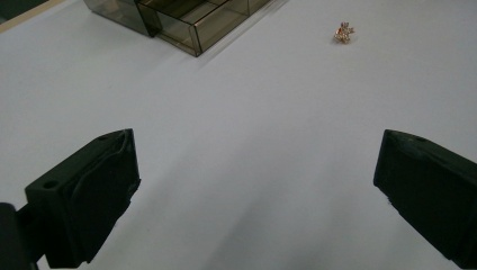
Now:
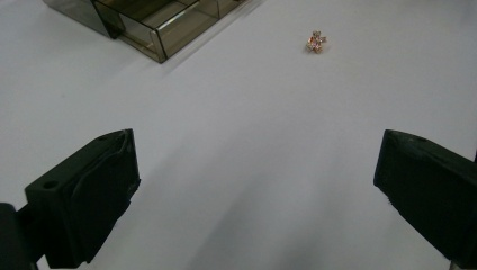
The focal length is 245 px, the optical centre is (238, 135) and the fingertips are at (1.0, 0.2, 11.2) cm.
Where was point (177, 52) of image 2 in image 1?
[211, 46]
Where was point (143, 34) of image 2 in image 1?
[180, 30]
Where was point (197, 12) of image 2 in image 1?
[227, 11]
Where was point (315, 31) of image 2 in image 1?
[343, 23]
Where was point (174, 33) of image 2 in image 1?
[208, 29]
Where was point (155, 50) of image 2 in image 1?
[191, 44]
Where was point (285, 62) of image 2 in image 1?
[313, 52]
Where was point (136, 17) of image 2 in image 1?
[174, 15]
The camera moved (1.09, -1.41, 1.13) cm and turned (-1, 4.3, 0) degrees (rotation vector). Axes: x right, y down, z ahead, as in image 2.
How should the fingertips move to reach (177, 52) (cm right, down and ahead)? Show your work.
Match in image 1: (211, 46)
Lens distortion: small
Without the rotation = (211, 46) rotated by (1, -4.3, 0) degrees = (192, 40)
Shift in x = 192 - 177 = 15 px
Pixels from centre = 192 - 238 = -46 px
Depth = (focal length · move right - pixels from centre · move ahead) / shift = (245 · 1.09 - (-46) · 1.13) / 15 = (267.05 - (-51.98)) / 15 = 319.03 / 15 = 21.3 cm
Right of the camera = (x - centre x) · depth / focal length = (177 - 238) · 21.3 / 245 = -5.3 cm
Down from the camera = (y - centre y) · depth / focal length = (52 - 135) · 21.3 / 245 = -7.2 cm
Offset = (right, down, depth) - fingertips = (-5.3, -7.2, 21.3) - (1.0, 0.2, 11.2) = (-6.3, -7.4, 10.1) cm
Between the fingers? no
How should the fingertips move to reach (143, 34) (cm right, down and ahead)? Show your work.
Match in image 1: (180, 30)
Lens distortion: small
Without the rotation = (180, 30) rotated by (1, -4.3, 0) degrees = (160, 23)
Shift in x = 160 - 143 = 17 px
Pixels from centre = 160 - 238 = -78 px
Depth = (focal length · move right - pixels from centre · move ahead) / shift = (245 · 1.09 - (-78) · 1.13) / 17 = (267.05 - (-88.14)) / 17 = 355.19 / 17 = 20.9 cm
Right of the camera = (x - centre x) · depth / focal length = (143 - 238) · 20.9 / 245 = -8.1 cm
Down from the camera = (y - centre y) · depth / focal length = (34 - 135) · 20.9 / 245 = -8.6 cm
Offset = (right, down, depth) - fingertips = (-8.1, -8.6, 20.9) - (1.0, 0.2, 11.2) = (-9.1, -8.8, 9.7) cm
Between the fingers? no
